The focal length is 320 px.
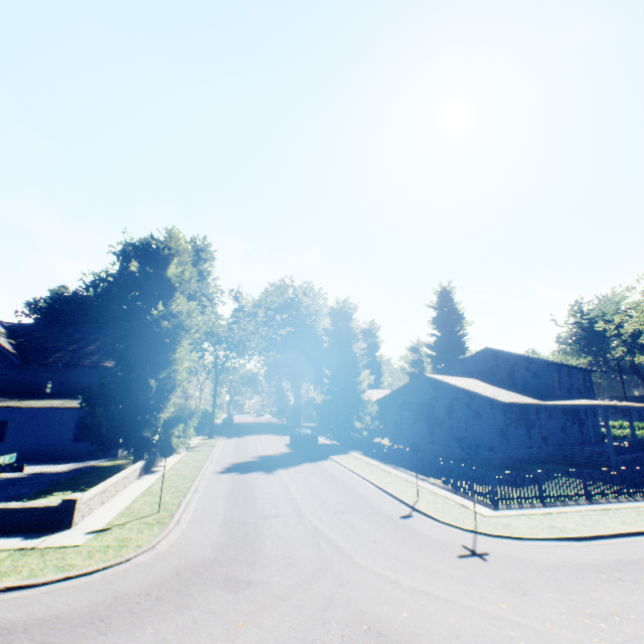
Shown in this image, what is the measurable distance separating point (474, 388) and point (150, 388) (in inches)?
880

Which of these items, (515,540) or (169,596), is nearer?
(169,596)

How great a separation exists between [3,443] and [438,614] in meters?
28.7

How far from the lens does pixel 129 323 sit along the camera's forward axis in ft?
67.1

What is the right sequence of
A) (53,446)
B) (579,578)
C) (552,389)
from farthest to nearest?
(552,389) → (53,446) → (579,578)

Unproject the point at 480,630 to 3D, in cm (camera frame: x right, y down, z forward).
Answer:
(287, 559, 583)

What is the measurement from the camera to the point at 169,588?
6.96 metres

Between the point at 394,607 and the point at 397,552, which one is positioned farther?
the point at 397,552

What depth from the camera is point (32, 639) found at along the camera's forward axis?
539 cm

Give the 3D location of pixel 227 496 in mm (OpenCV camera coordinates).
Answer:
(-4093, 7595, 14008)

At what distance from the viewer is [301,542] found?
9375 millimetres

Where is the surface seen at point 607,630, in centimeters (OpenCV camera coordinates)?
(523, 565, 590)

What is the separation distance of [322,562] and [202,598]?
9.73ft

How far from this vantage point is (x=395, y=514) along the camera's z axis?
476 inches

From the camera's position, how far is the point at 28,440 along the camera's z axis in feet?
73.0

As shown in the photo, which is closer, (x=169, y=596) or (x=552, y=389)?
(x=169, y=596)

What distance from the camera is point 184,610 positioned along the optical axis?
20.4ft

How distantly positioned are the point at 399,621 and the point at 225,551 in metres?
4.90

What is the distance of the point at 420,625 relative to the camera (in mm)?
5938

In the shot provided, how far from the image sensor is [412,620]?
6074 mm

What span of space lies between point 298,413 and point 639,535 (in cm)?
6291

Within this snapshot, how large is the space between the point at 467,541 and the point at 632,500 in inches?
415

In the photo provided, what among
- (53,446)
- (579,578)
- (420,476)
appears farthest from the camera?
(53,446)
